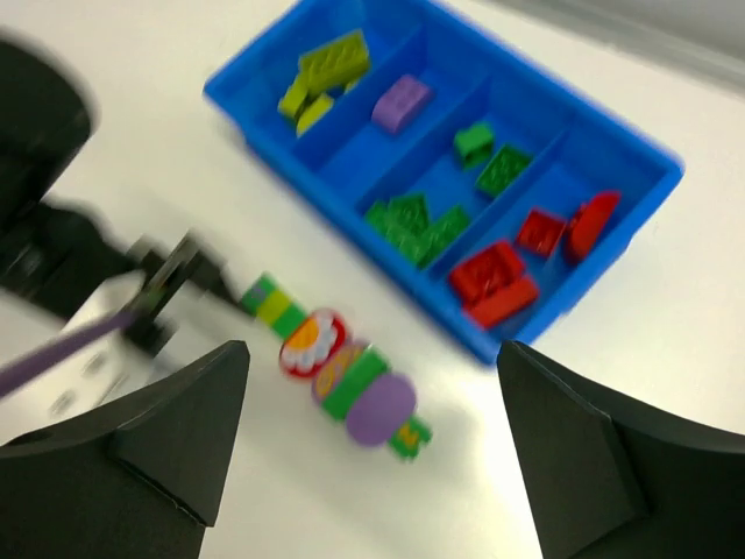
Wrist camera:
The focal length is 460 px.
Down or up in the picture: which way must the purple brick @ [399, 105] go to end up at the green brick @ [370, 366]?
down
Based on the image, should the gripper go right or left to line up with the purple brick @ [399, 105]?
right
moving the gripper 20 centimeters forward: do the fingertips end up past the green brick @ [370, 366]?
Yes.
